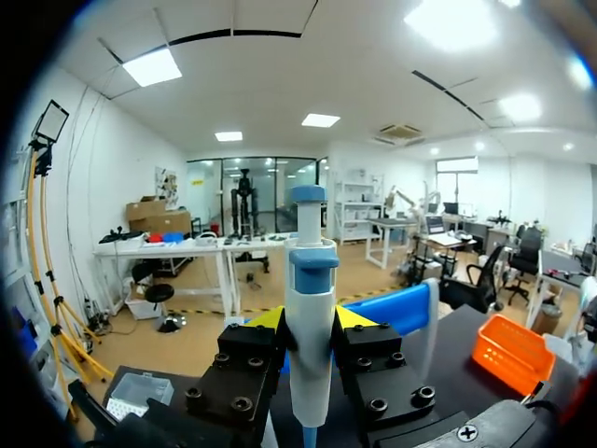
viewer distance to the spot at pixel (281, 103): 259 cm
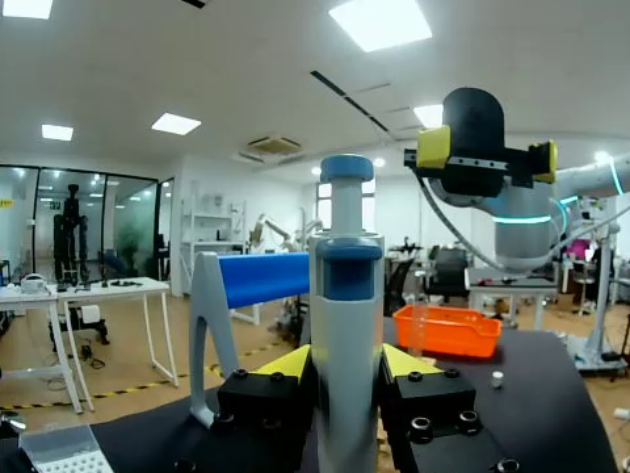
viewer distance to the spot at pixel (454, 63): 192 cm
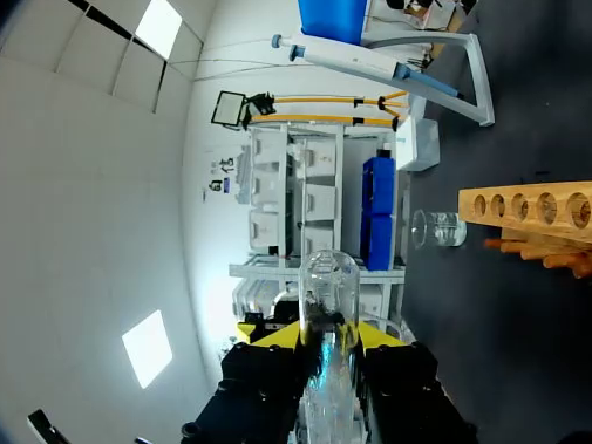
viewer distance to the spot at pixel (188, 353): 252 cm
